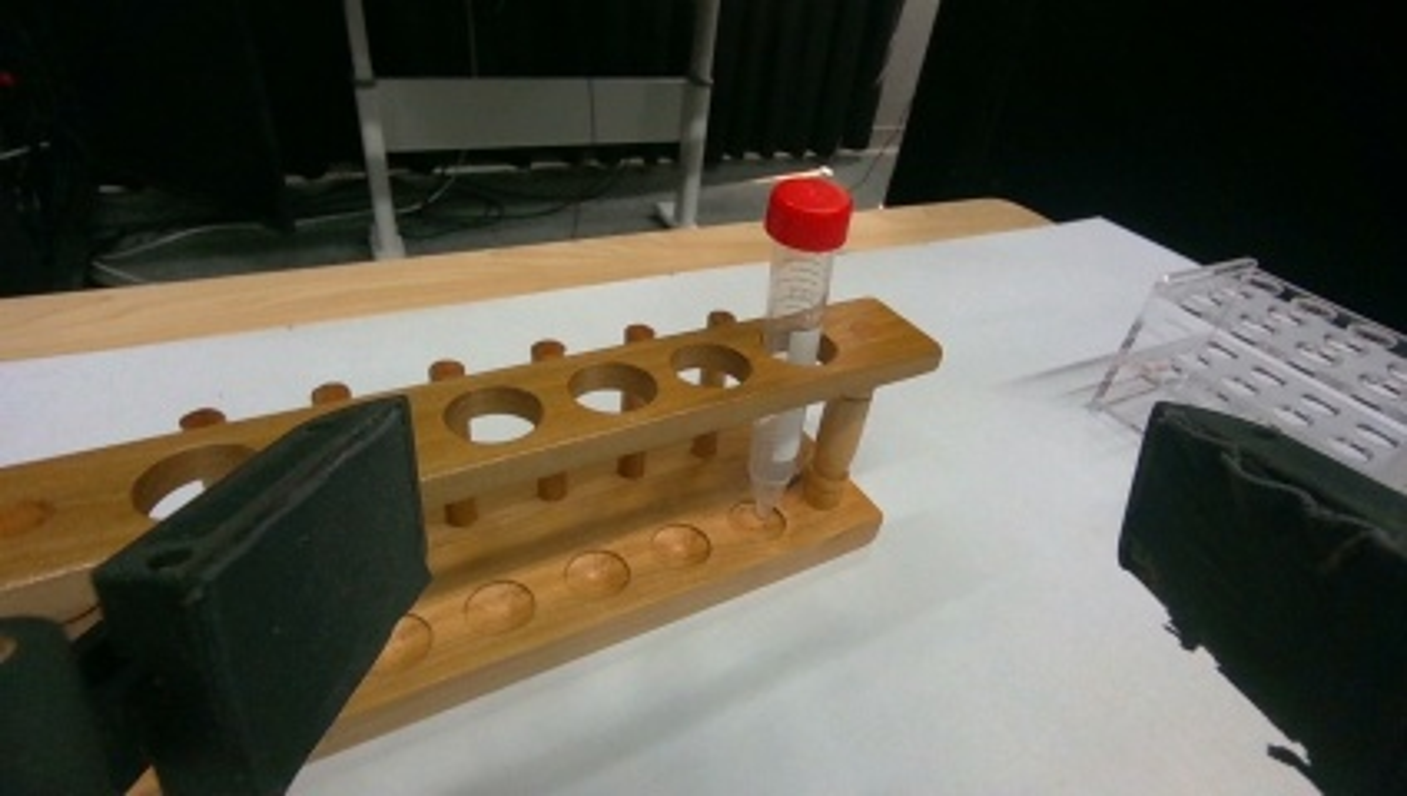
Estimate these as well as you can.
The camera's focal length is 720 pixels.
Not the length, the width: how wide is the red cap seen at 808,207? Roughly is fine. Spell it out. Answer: two centimetres
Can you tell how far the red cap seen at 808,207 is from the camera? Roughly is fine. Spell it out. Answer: eighteen centimetres
